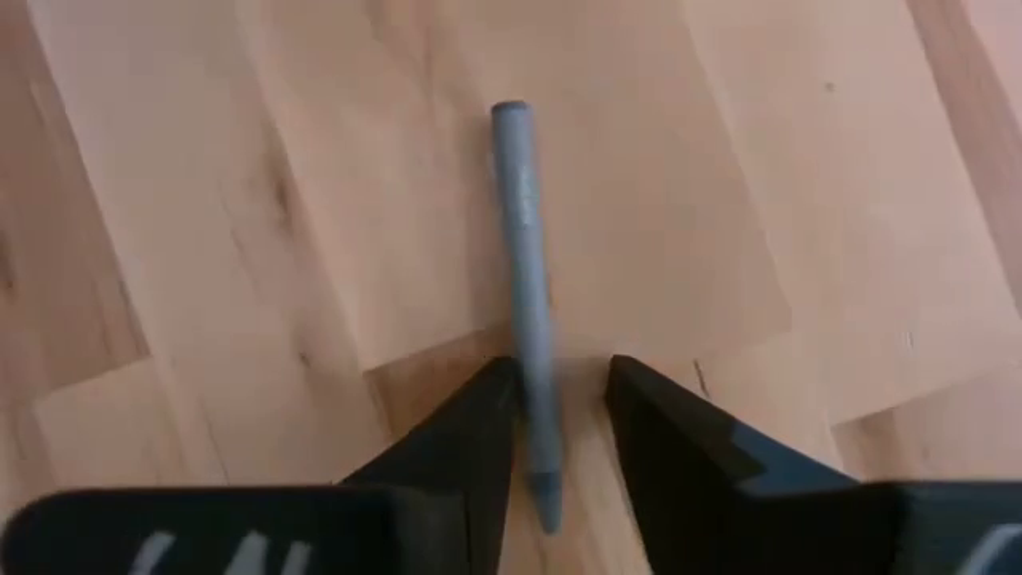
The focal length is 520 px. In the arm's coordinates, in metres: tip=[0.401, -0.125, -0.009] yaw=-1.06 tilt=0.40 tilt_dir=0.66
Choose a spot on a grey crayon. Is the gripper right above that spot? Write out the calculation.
Grey crayon: pixel (524, 304)
Spot straight below the gripper: (571, 375)
Offset right in the image ≈ -0.010 m
Offset up in the image ≈ 0.016 m
Image right, in the arm's axes = (cos(yaw), sin(yaw)) = (cos(-1.06), sin(-1.06)) = (0.489, -0.872)
Image up, in the arm's axes = (-sin(yaw), cos(yaw)) = (0.872, 0.489)
Move = offset right × image right + offset up × image up = -0.010 × (0.489, -0.872) + 0.016 × (0.872, 0.489) = (0.009, 0.017) m
New position = tip + move = (0.401, -0.125) + (0.009, 0.017) = (0.410, -0.108) m
Distance to move = √(0.009² + 0.017²) = 0.019 m
Lined up (within 0.02 m)? 0.019 < 0.02, so yes
